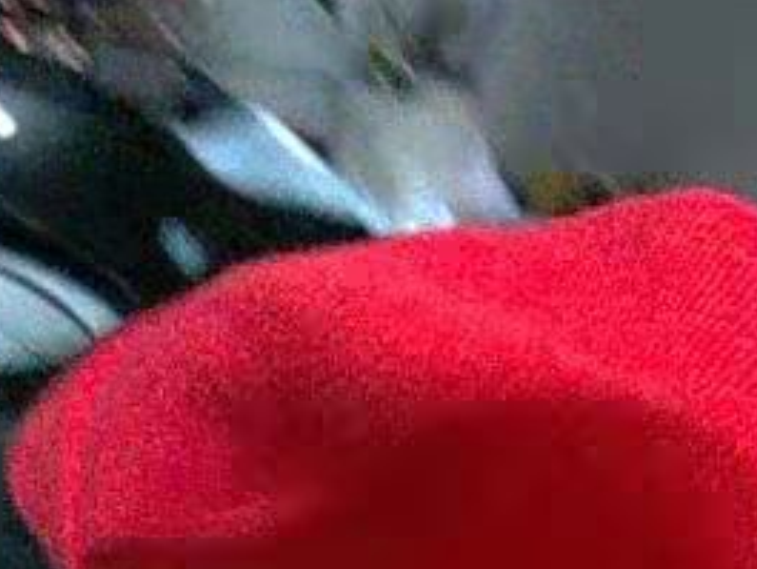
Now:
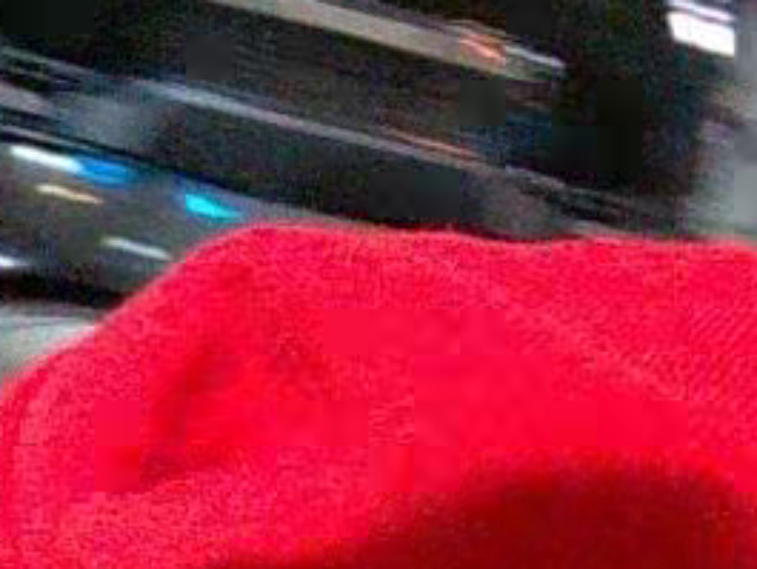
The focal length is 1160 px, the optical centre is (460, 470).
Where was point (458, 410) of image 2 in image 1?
moved
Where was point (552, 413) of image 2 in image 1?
moved
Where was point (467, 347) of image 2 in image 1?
moved
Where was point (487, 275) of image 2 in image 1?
on the gripper
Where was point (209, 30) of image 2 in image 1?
out of view
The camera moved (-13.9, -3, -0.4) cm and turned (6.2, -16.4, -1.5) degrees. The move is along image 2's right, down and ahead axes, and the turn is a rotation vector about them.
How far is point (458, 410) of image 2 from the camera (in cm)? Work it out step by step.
In image 1: it moved, so can't triangulate
Depth by eye ≈ 6.2 cm
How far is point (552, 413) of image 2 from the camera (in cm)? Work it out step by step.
In image 1: it moved, so can't triangulate
Depth by eye ≈ 6.1 cm
